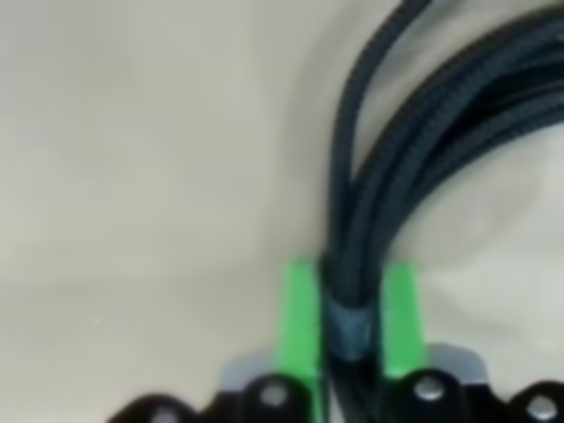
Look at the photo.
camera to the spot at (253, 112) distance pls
14.5 cm
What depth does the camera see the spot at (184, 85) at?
14.3 cm
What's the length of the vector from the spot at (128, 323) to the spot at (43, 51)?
6.6 cm
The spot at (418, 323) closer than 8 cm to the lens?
no
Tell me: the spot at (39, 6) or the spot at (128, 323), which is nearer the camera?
the spot at (39, 6)
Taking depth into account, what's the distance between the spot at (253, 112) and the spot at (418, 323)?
5.4 cm
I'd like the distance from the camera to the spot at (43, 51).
14.2 cm
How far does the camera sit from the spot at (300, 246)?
15.6 cm
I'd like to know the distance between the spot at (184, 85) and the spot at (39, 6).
3.6 cm
